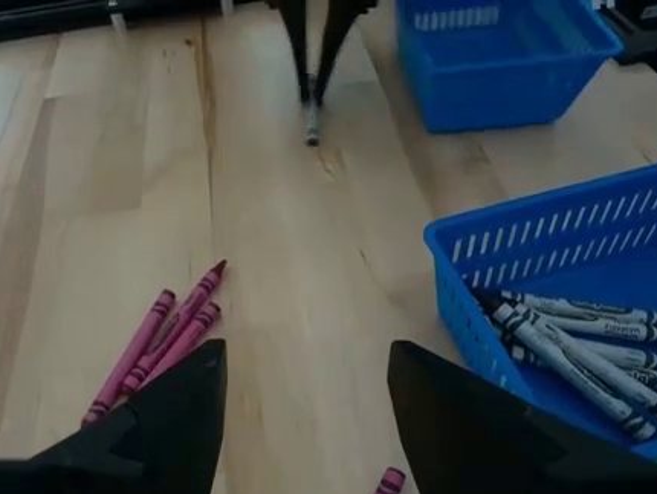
Q: To approach the pink crayon at (208, 283) from the side away from the grey crayon at (561, 306), do I come in from the right or left, in the camera view?
A: left
Q: In this photo, which way should my eyes move to go from the pink crayon at (208, 283) to the grey crayon at (561, 306), right or left?
A: right
Q: Pulling the blue tray at (636, 237) toward the side edge of the photo it's closest to: left or right?
A: right
Q: Imagine wiping the image blank with a sideways stroke beginning at the left border. Does the blue tray at (636, 237) vanish ahead of the centre point?
A: no
